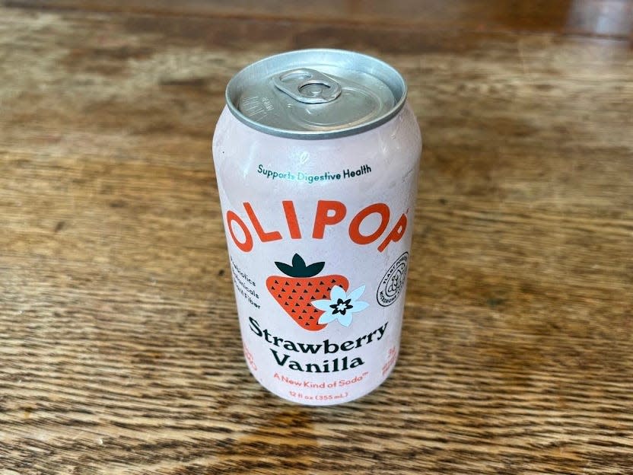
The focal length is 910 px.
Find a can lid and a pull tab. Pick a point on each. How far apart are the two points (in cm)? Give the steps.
Can lid: at (316, 94), depth ~ 27.8 cm
Pull tab: at (307, 86), depth ~ 28.3 cm
Gap in the image plane ~ 0.4 cm
Depth gap = 28.3 - 27.8 = 0.5 cm
Distance = sqrt(gap in the image plane**2 + depth gap**2) = sqrt(0.4**2 + 0.5**2) = 0.6 cm
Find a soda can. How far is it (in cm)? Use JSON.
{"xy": [319, 217], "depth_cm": 26.8}
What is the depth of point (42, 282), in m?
0.371
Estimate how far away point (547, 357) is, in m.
0.339
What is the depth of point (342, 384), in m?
0.318
